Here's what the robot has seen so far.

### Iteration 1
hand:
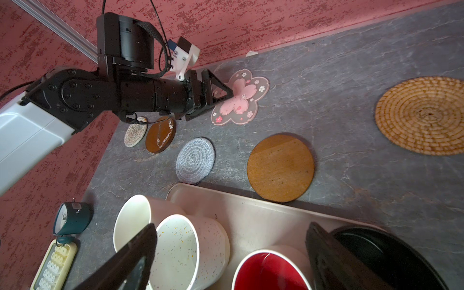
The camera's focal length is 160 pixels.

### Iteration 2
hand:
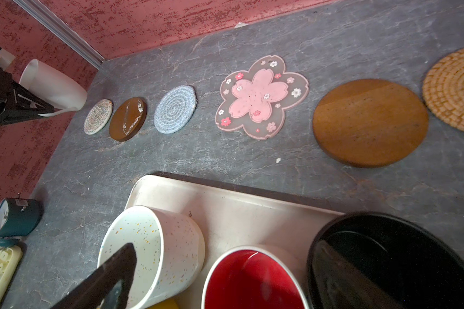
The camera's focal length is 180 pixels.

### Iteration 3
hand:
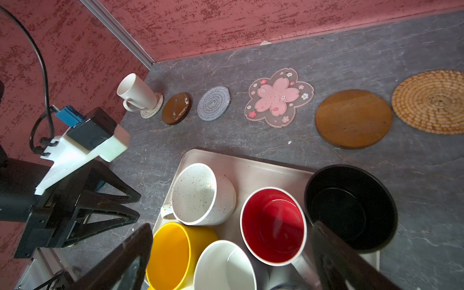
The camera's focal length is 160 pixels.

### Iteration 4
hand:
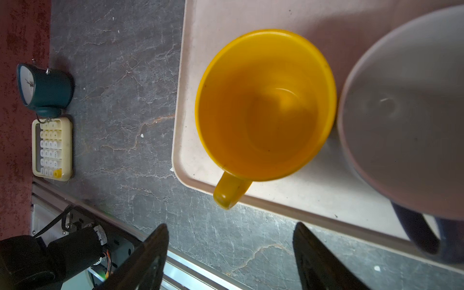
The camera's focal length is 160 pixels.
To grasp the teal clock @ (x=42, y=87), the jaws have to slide left.
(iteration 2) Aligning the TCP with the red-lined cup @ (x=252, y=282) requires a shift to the right.
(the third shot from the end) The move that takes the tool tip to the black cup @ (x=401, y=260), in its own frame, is 15.1 cm right, 5.7 cm down and 3.8 cm forward.
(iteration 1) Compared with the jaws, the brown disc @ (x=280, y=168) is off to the right.
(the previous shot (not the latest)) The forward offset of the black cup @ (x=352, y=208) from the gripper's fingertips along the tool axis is 10.9 cm.
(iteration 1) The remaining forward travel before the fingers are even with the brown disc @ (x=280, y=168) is 16.2 cm.
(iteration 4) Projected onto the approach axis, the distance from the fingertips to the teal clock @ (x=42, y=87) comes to 25.5 cm.
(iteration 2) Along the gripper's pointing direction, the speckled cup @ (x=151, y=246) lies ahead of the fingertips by 11.3 cm.
